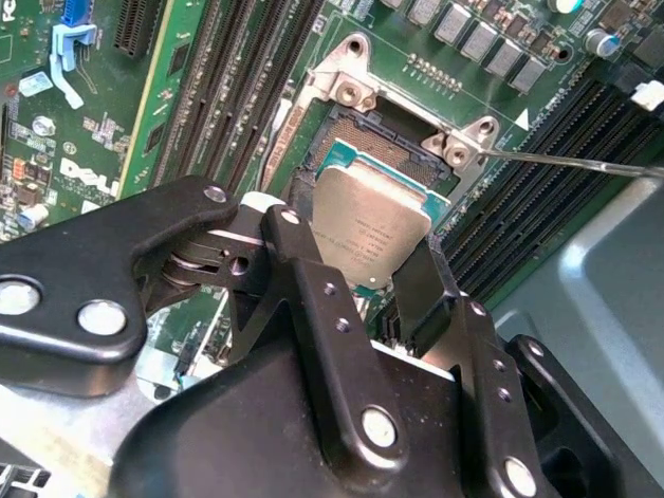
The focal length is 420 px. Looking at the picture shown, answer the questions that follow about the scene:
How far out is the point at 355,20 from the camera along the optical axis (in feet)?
0.445

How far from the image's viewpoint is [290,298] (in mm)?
85

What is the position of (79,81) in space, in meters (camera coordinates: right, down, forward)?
(-0.093, -0.061, 0.152)

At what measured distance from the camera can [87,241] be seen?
0.071m

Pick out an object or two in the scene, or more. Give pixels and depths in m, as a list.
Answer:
- cpu [374, 217]: 0.143 m

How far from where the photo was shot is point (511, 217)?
0.171m

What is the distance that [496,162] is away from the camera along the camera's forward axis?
0.161 metres

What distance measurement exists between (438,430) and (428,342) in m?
0.047

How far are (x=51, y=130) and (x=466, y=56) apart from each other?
0.519 feet

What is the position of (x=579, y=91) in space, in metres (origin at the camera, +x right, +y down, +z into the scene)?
(0.084, -0.054, 0.141)

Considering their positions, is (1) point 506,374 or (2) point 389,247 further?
(2) point 389,247

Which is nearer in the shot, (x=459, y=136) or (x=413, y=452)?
(x=413, y=452)

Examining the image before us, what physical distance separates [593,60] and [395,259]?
9.4cm

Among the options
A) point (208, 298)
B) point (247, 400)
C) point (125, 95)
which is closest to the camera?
point (247, 400)

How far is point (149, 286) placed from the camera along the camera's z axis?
0.300ft

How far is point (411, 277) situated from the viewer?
5.73 inches

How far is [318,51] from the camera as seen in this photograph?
0.463 ft
